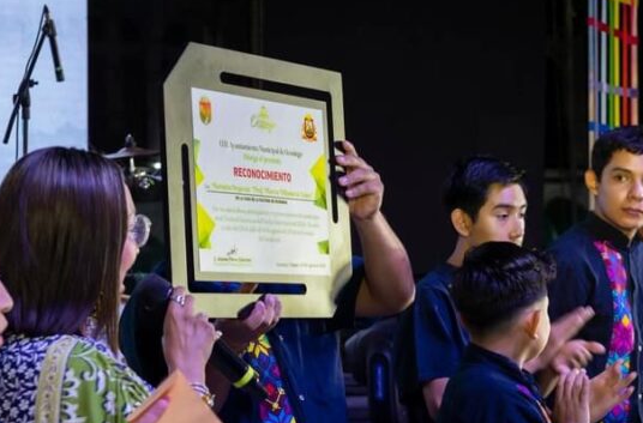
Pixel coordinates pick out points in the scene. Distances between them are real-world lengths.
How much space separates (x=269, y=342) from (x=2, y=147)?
2537 mm

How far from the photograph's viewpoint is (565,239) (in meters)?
3.56

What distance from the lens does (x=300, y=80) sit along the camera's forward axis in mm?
2294

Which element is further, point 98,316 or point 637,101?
point 637,101

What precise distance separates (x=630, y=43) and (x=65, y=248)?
180 inches

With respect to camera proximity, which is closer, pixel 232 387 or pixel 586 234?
pixel 232 387

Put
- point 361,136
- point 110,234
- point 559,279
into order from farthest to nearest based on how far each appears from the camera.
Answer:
point 361,136, point 559,279, point 110,234

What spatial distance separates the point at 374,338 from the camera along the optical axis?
523 centimetres

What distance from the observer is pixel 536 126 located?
5.33 m

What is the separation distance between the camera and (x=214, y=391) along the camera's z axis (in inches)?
91.5

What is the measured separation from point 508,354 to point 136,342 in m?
0.73

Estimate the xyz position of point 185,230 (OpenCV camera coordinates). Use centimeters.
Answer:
(-22, 3, 203)

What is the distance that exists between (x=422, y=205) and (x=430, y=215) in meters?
0.05

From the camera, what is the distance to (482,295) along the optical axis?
2.51 m

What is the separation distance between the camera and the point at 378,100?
5146 millimetres

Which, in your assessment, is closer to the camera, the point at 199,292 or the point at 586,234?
the point at 199,292

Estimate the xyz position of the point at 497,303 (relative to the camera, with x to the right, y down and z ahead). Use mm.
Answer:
(339, 179, 2499)

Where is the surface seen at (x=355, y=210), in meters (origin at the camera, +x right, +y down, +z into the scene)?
(0.06, 0.00, 2.43)

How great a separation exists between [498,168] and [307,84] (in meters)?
1.33

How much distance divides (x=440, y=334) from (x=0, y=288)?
1796 mm

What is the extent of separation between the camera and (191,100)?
207 cm

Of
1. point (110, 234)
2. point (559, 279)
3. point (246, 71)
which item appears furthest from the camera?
point (559, 279)

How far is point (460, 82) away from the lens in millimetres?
5225
